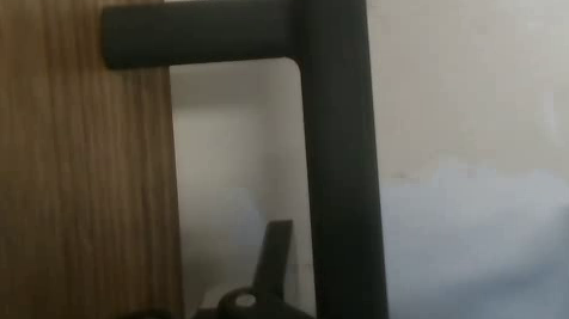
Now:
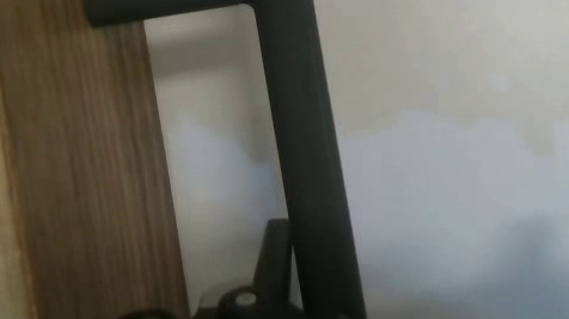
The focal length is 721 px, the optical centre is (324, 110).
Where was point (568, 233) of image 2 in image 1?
out of view
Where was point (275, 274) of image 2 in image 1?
on the gripper
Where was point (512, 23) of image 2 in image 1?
out of view
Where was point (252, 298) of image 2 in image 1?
on the gripper
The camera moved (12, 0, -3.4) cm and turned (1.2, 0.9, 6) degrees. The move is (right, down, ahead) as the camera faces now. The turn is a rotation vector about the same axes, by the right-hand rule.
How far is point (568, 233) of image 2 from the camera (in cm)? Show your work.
Match in image 1: out of view, so can't triangulate
Estimated depth ≈ 24.1 cm
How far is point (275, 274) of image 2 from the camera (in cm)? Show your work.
Match in image 1: it moves with the camera, so can't triangulate
Estimated depth ≈ 14.5 cm
